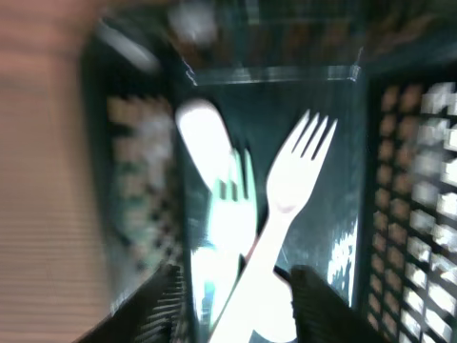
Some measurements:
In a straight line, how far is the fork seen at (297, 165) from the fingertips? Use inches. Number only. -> 3.7
